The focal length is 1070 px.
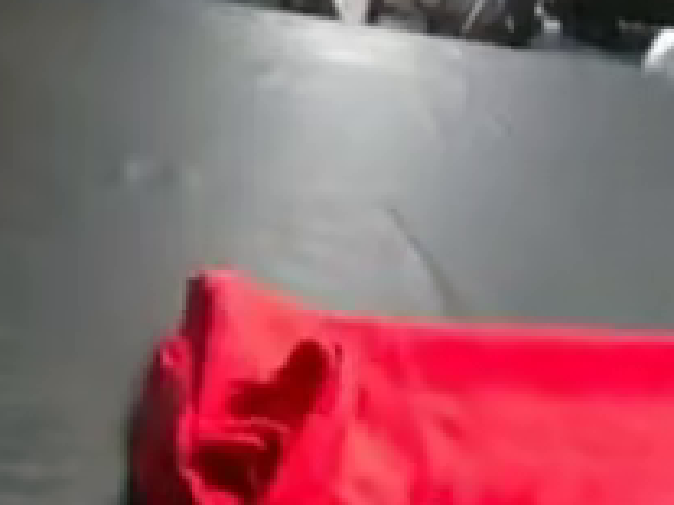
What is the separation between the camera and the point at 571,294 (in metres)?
0.376

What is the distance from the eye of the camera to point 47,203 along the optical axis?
35.0cm

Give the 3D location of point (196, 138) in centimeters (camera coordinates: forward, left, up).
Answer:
(42.3, 5.7, 4.5)

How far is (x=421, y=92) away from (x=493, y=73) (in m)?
0.064

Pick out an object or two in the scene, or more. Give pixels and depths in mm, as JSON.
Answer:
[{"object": "shirt", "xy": [249, 418], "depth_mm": 241}]

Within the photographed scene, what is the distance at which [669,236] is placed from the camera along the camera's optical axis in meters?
0.439

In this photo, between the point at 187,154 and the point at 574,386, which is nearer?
the point at 574,386

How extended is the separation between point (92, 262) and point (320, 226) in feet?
0.293

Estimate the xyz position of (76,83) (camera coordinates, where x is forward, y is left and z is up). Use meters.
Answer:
(0.446, 0.111, 0.072)

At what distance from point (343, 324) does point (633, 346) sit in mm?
82

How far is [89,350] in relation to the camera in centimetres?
28.1

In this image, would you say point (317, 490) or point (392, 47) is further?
point (392, 47)

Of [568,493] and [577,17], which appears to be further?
[577,17]

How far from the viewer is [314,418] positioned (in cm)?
23.2

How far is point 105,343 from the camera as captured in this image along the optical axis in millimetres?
285

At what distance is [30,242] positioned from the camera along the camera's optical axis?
32.3 cm

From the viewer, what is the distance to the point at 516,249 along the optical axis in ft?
1.305

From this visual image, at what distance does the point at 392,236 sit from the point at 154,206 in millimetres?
85
